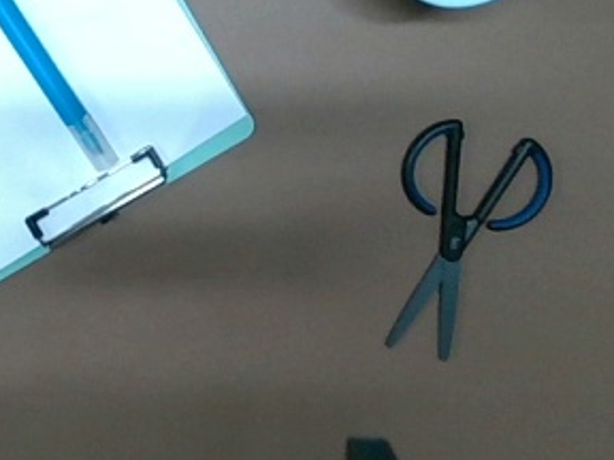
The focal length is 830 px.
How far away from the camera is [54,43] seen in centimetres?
48.2

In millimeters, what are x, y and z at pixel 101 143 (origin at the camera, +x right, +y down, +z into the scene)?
(-129, -54, 503)

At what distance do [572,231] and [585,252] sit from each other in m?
0.018

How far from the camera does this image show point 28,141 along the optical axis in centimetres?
49.6

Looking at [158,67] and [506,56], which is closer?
[158,67]

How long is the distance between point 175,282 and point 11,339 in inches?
4.62

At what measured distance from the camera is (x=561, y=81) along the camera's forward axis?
55.1 cm

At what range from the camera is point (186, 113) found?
0.510 metres

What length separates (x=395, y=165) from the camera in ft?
1.797

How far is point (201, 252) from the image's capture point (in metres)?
0.542

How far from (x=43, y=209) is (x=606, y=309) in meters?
0.384

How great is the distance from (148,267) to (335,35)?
0.192 m

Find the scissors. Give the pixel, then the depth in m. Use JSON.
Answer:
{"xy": [457, 220], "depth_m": 0.562}

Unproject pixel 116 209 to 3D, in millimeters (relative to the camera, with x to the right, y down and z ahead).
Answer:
(-122, -13, 518)

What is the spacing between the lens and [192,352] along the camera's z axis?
0.562m

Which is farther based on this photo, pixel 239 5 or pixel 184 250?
pixel 184 250

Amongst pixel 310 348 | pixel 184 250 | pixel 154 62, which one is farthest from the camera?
pixel 310 348

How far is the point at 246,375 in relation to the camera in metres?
0.574
